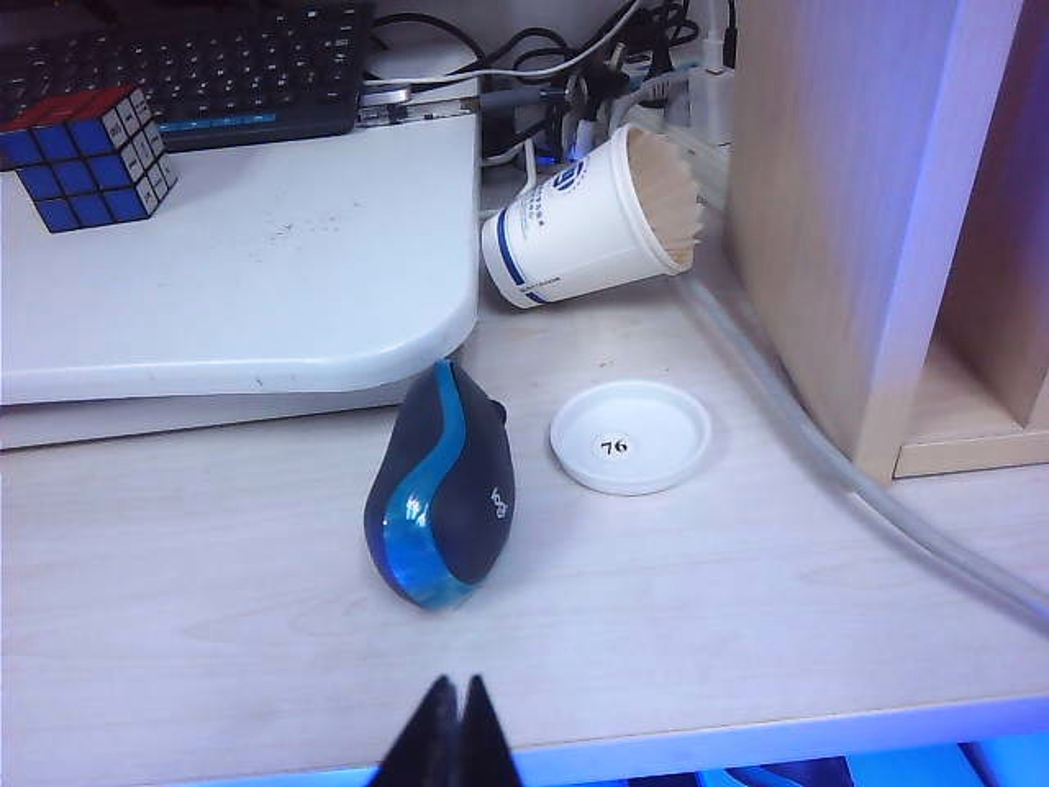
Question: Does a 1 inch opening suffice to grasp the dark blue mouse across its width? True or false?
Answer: false

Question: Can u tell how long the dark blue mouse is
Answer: The estimate for the length of the dark blue mouse is 3.2 inches.

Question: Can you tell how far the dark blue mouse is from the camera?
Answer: In this image, the depth of the dark blue mouse is roughly 9.3 inches.

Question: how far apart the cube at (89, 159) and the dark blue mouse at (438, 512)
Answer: The cube at (89, 159) and the dark blue mouse at (438, 512) are 12.1 inches apart.

